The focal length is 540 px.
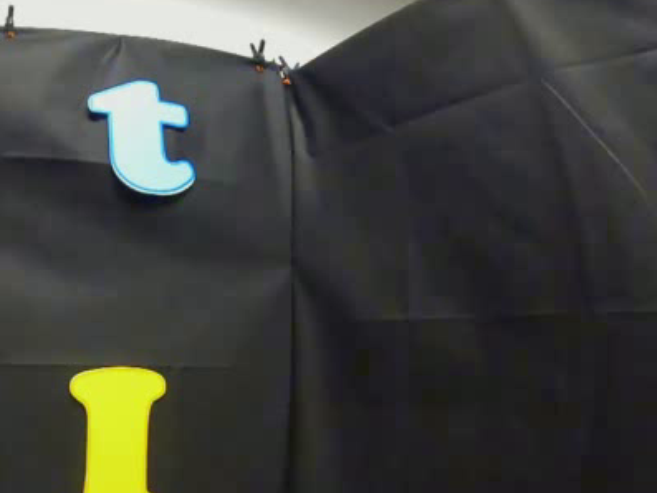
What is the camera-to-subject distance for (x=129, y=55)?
3.333 ft

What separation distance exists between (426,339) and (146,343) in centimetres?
46.9

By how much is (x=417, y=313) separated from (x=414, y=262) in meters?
0.093

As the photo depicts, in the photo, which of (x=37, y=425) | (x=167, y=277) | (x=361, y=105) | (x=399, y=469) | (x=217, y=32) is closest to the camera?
(x=37, y=425)

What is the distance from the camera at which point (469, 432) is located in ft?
2.464

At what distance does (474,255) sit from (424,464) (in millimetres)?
363

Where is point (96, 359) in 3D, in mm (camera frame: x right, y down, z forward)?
(-375, 210, 789)

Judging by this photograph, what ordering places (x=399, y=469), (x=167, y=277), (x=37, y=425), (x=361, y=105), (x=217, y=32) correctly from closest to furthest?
(x=37, y=425)
(x=399, y=469)
(x=167, y=277)
(x=361, y=105)
(x=217, y=32)

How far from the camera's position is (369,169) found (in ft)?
3.257

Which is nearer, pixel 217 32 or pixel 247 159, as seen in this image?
pixel 247 159

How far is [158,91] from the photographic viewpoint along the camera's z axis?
101.7 centimetres

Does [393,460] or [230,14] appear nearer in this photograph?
[393,460]

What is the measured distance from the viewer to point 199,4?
4.011ft

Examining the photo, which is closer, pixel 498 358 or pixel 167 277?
pixel 498 358

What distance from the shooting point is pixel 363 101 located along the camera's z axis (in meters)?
1.027

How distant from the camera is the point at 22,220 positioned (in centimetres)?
77.2

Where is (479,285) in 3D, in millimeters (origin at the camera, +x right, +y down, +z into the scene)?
(234, 53, 800)

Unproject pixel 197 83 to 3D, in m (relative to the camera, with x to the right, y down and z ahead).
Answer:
(-0.242, -0.400, 1.083)

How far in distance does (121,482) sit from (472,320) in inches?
25.58

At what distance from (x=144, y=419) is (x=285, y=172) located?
630 mm

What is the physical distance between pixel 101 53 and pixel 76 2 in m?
0.215

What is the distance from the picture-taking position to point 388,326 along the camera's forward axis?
897 mm

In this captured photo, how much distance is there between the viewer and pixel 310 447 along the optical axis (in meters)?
0.934
